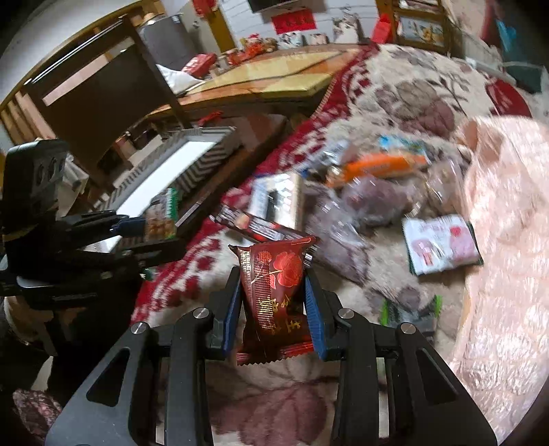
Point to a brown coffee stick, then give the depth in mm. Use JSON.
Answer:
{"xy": [261, 228], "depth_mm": 188}

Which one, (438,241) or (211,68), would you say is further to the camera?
(211,68)

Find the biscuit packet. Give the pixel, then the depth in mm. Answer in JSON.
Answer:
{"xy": [161, 216], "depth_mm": 146}

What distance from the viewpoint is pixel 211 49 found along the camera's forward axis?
202.7 centimetres

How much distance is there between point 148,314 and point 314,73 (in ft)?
2.476

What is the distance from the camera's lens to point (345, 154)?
0.702 feet

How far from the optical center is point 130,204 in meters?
0.388

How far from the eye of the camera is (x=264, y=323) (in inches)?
3.94

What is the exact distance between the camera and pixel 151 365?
0.181 feet

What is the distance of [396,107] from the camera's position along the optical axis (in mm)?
315

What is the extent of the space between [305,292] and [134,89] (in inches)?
26.40

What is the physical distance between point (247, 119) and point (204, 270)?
36.3 cm

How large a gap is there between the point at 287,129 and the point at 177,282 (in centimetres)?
34.3

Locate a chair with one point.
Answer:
(100, 89)

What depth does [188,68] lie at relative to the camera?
1253mm

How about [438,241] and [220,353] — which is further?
[438,241]

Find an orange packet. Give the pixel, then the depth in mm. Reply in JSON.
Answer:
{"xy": [377, 166], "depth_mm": 201}

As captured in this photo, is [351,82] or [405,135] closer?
[405,135]

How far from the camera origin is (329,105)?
1.344 feet

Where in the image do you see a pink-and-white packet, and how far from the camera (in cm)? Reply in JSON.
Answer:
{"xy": [443, 244], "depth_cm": 14.4}

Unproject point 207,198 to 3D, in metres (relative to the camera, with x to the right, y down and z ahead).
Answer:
(-0.096, -0.040, 0.306)

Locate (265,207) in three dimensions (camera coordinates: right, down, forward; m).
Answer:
(-0.006, -0.019, 0.223)
